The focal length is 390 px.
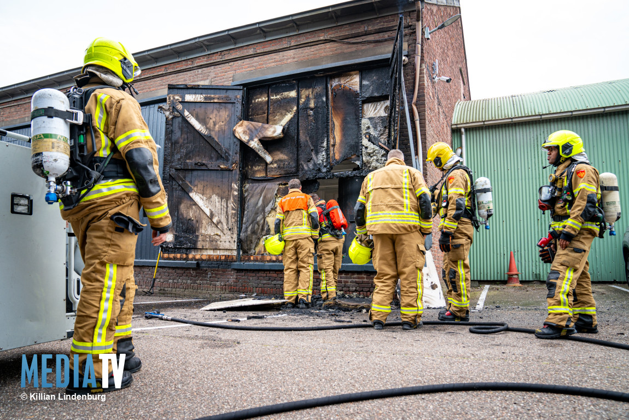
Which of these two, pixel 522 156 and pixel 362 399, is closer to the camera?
pixel 362 399

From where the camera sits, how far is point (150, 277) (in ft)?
30.2

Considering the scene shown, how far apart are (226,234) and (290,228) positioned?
2.05m

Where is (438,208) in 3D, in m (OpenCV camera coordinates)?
(1.62, -0.02, 5.11)

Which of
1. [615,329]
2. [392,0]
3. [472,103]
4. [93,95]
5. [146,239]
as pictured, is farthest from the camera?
[472,103]

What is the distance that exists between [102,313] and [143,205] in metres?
0.66

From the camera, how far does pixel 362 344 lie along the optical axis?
134 inches

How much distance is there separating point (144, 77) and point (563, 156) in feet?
32.3

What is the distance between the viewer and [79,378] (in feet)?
6.96

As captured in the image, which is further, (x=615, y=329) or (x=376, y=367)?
(x=615, y=329)

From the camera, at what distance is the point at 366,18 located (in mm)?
7863

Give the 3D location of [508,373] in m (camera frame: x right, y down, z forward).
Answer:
(1.22, 1.03, 2.46)

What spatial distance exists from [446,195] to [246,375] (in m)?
3.36

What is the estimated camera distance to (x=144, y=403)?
2029 mm

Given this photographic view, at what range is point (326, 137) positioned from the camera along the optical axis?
7.98 m

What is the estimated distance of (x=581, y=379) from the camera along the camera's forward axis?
233 centimetres

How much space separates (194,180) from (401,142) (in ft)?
14.6

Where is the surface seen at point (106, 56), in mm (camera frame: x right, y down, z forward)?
(-1385, -1022, 2607)

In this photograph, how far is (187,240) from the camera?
8.44 metres

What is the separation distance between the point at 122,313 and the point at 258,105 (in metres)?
7.05

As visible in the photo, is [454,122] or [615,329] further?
[454,122]

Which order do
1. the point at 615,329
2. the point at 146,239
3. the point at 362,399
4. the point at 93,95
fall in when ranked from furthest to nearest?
the point at 146,239, the point at 615,329, the point at 93,95, the point at 362,399

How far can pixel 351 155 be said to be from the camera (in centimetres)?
776
